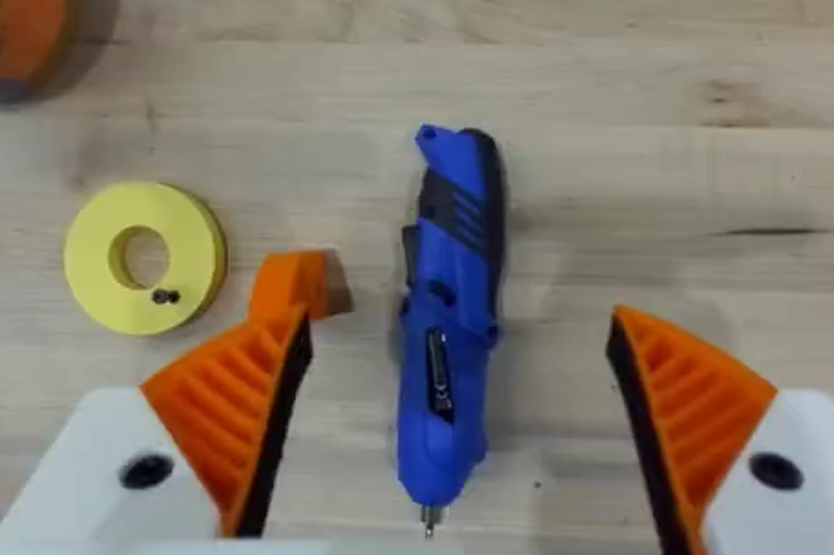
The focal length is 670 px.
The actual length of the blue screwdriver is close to 198 millimeters.
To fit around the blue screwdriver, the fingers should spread 52 millimeters.
